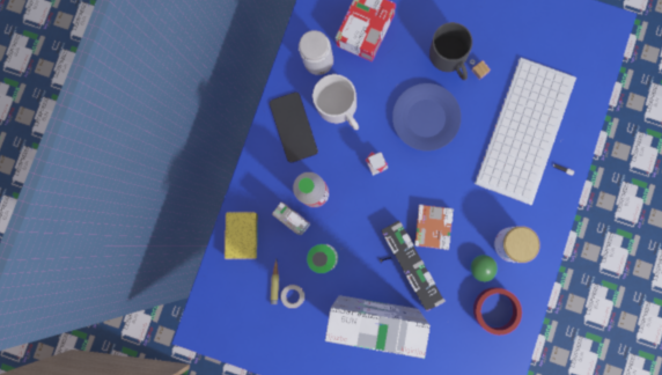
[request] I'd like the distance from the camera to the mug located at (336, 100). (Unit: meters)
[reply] Around 1.55 metres.
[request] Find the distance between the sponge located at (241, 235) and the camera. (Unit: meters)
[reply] Around 1.51 metres.
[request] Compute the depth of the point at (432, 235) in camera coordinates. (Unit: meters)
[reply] Around 1.49 metres.
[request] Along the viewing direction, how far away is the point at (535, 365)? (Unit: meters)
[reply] Around 2.25 metres.
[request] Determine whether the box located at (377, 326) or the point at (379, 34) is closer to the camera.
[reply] The box located at (377, 326).
